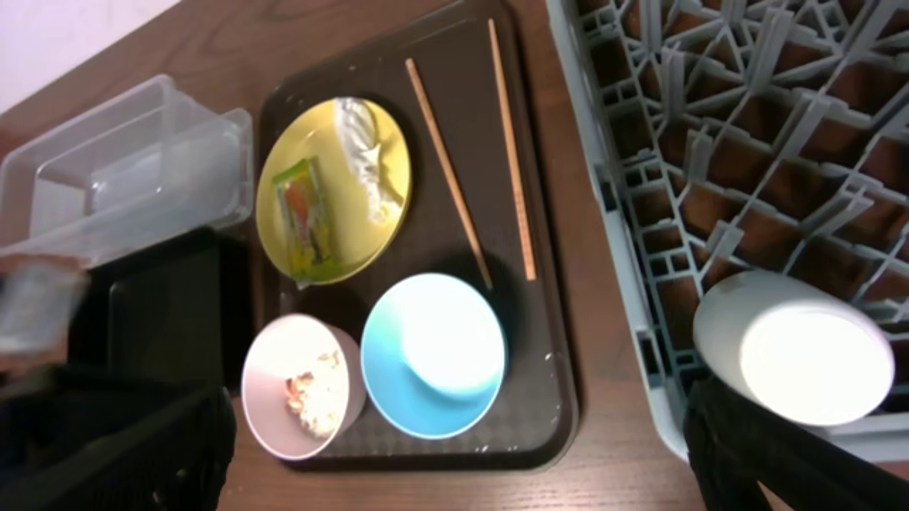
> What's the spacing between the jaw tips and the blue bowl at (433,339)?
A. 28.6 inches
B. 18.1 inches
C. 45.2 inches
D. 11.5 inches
D
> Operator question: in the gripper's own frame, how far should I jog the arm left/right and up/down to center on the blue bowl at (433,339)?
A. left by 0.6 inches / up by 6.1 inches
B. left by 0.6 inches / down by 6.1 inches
B
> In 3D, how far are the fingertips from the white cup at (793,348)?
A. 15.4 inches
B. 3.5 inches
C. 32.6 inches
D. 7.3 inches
D
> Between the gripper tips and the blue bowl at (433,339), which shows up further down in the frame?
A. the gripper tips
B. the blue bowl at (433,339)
A
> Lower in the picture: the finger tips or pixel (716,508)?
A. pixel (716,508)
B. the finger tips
A
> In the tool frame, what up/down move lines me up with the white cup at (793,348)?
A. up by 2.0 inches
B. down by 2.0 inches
B
